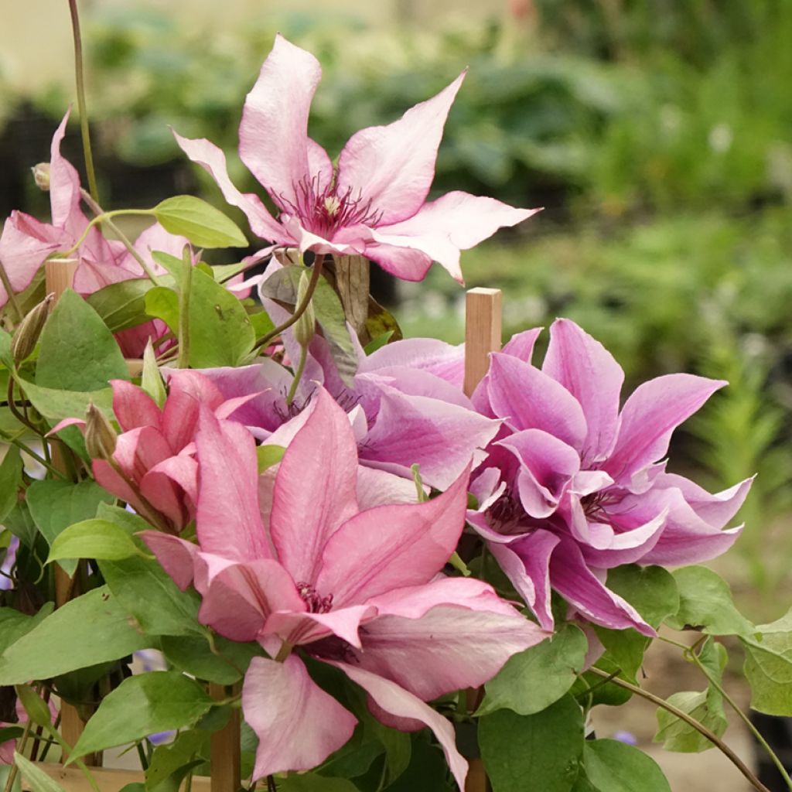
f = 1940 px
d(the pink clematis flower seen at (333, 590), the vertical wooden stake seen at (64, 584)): 11.5 inches
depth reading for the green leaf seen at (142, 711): 45.3 inches
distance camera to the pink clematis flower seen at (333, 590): 45.6 inches
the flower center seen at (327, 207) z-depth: 51.7 inches
